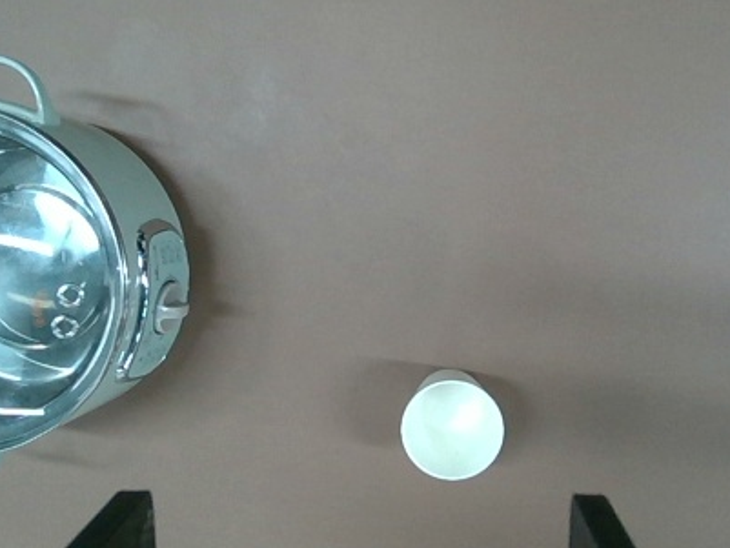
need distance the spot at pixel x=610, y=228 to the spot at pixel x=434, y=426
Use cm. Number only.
23
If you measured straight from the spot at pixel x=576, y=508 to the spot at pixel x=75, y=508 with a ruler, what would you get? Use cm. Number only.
61
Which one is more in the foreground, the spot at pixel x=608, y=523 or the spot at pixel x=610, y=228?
spot at pixel x=608, y=523
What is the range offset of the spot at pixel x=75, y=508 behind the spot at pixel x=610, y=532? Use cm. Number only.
52
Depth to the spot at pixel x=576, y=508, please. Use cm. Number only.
14
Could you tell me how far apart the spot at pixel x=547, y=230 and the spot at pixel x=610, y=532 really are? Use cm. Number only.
48
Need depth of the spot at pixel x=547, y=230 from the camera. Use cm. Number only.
59
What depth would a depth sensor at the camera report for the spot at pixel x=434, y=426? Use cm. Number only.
53
